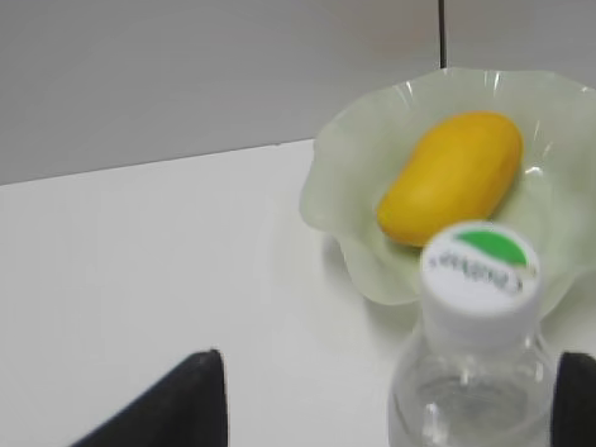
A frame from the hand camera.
the bottle at x=475, y=381 distance to camera:
18.4 cm
required jaw opening for the mango at x=457, y=175:
5.9 cm
distance the bottle at x=475, y=381 to the mango at x=457, y=175:
19.6 cm
